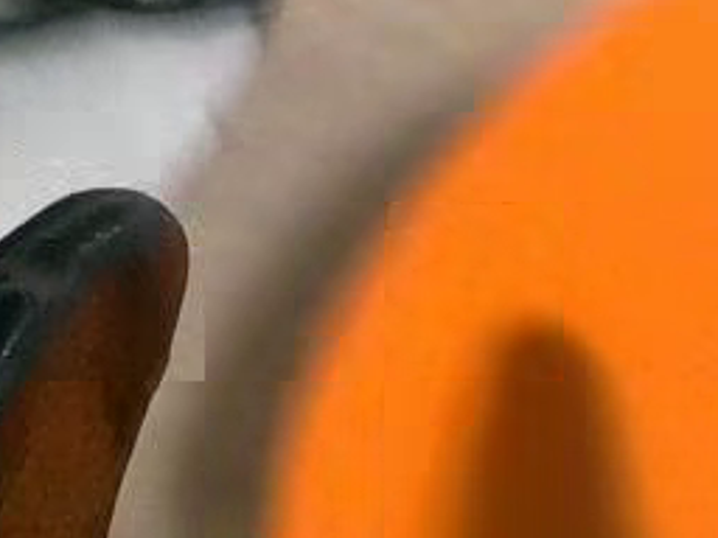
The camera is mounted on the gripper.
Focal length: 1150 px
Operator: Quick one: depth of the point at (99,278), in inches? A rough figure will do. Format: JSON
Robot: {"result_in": 3}
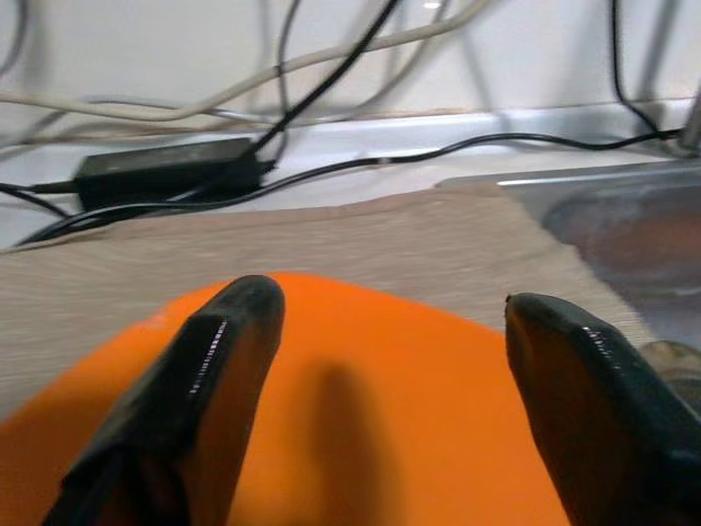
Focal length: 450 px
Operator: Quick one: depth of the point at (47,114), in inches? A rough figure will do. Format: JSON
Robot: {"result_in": 14}
